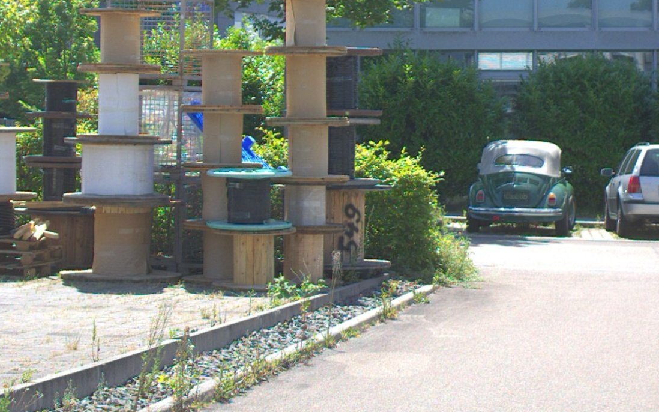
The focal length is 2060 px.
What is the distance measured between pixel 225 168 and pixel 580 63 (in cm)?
2004

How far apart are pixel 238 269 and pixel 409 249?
107 inches

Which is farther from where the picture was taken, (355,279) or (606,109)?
(606,109)

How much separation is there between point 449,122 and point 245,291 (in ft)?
62.0

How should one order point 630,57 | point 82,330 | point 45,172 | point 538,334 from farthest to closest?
point 630,57
point 45,172
point 538,334
point 82,330

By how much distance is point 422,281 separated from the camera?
21137 millimetres

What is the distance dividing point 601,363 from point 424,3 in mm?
20263

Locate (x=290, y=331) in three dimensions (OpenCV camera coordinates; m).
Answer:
(-0.30, 0.97, 16.03)

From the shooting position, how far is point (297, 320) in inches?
639

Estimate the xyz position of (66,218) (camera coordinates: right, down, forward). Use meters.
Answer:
(-2.72, 0.12, 21.21)

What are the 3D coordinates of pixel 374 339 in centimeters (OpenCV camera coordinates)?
(36, 105, 1639)

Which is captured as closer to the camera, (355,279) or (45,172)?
(355,279)

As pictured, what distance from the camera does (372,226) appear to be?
67.7 feet

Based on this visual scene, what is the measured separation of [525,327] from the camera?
17480 millimetres

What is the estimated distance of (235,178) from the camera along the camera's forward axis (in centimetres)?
1904

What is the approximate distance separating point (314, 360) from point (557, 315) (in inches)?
192

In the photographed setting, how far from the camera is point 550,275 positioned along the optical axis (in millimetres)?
23073

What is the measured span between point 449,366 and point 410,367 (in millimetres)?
330

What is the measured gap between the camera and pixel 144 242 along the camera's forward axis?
2002 cm

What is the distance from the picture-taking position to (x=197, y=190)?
67.9 ft

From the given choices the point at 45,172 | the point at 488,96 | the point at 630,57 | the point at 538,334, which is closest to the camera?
the point at 538,334

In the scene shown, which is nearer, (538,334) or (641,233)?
(538,334)

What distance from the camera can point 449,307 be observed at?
766 inches
